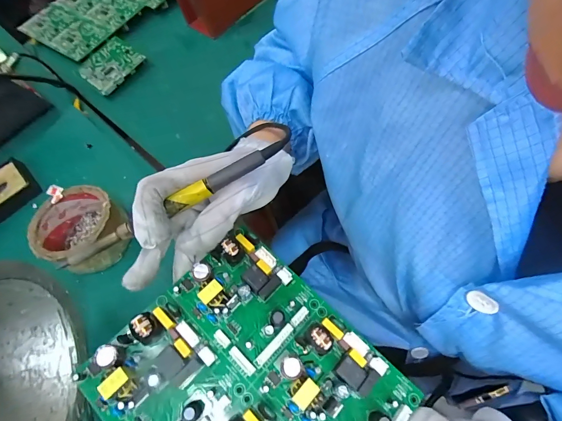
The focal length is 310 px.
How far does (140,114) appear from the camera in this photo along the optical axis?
48.1cm

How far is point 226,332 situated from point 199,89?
0.397 m

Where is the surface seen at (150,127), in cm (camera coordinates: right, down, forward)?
(-19.7, -12.5, 46.8)

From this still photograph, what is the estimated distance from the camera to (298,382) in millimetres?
216

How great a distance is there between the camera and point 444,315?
24.6cm

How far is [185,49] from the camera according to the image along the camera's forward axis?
21.26 inches

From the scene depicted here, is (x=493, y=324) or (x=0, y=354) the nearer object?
(x=493, y=324)

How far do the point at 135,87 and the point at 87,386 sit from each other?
446 mm

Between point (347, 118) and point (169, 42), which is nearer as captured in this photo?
point (347, 118)

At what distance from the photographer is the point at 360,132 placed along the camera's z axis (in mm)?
251

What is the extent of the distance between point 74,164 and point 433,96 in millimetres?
452

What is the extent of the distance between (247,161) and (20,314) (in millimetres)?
243

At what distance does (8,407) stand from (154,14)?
2.050 ft

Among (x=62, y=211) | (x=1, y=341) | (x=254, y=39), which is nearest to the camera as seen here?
(x=1, y=341)

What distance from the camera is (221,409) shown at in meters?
0.216

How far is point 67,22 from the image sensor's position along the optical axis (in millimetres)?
585

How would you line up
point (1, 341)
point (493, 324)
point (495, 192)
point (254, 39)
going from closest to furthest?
point (495, 192) < point (493, 324) < point (1, 341) < point (254, 39)

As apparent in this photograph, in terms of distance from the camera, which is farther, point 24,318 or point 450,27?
point 24,318

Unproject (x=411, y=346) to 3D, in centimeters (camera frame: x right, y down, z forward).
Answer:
(15.9, 16.6, 38.0)

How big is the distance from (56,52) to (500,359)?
76.8 cm

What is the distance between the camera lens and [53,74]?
527 millimetres

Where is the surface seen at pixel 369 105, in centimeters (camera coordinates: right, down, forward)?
(6.7, -7.9, 23.5)

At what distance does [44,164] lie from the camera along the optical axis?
432 mm
